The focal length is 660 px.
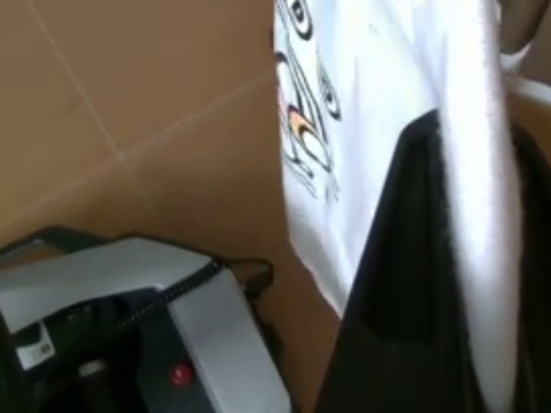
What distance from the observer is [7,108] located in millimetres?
1362

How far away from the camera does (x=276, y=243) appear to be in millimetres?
1246

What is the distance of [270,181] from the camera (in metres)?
1.278

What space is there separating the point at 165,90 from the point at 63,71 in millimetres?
200

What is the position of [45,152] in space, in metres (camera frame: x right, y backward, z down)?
(-0.417, -1.330, -0.103)

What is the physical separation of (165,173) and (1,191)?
293 millimetres

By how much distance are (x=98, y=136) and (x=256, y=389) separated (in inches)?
24.39

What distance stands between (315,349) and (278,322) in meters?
0.080

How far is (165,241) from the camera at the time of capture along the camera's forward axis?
102.8 cm

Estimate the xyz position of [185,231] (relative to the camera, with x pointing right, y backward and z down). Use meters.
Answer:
(-0.156, -1.266, 0.044)

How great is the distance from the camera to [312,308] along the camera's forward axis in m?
1.202

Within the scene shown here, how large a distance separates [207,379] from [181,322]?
8.8cm

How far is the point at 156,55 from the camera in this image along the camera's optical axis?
1.366 m

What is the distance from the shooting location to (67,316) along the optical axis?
3.358ft

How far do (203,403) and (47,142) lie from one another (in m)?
0.632

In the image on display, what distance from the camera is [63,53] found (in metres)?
1.384

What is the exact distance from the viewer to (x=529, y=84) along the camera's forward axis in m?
1.240

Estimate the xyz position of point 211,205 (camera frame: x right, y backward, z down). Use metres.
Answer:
(-0.111, -1.274, -0.004)
